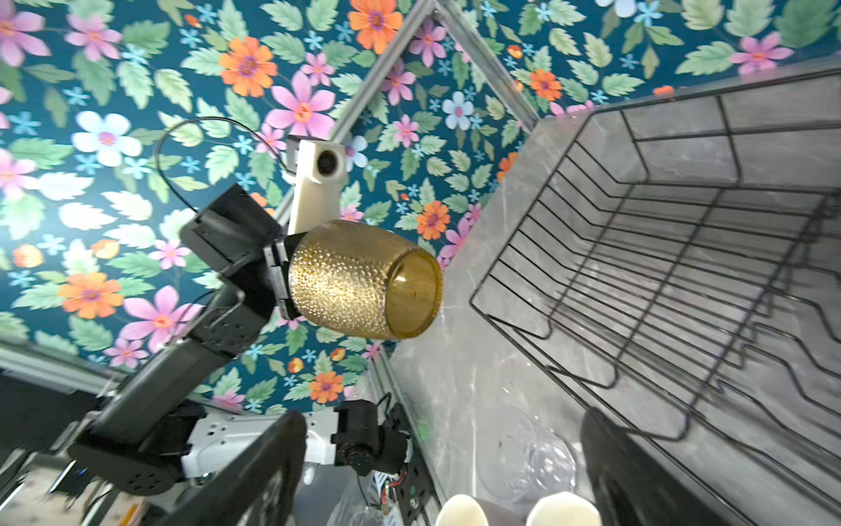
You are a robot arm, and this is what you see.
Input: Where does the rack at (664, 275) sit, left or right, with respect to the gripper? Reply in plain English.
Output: The rack at (664, 275)? right.
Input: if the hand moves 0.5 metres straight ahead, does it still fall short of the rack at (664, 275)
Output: no
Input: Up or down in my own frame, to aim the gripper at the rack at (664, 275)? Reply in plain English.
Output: Move down.
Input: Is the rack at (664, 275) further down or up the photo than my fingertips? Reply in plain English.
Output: In the photo, the rack at (664, 275) appears further up.
